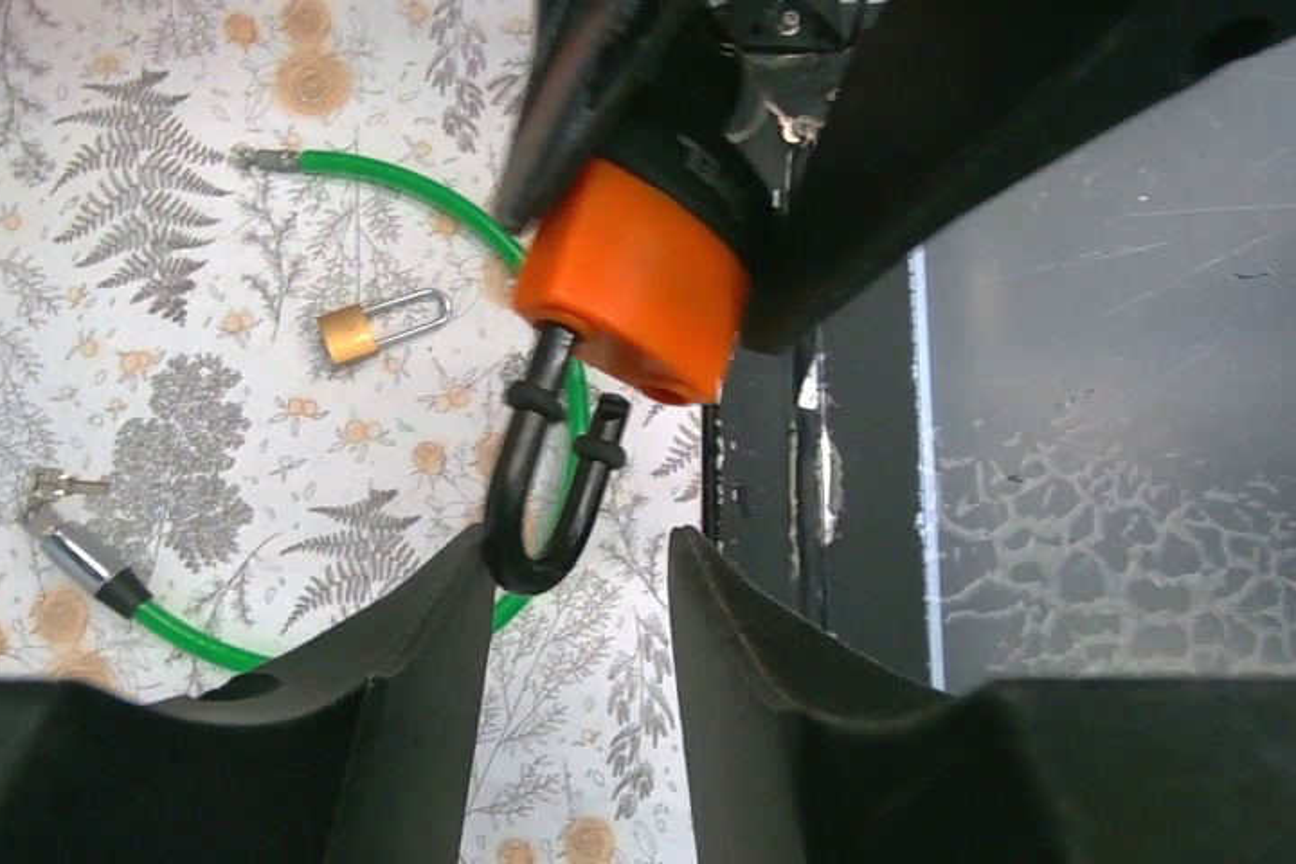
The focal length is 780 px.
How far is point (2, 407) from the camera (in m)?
0.425
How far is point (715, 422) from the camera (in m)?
0.450
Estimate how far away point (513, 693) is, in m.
0.423
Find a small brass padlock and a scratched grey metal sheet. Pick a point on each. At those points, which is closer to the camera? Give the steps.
Small brass padlock: pixel (350, 337), depth: about 43.0 cm
Scratched grey metal sheet: pixel (1143, 283), depth: about 47.8 cm
Compare the depths: 43.0 < 47.8
Closer to the camera: small brass padlock
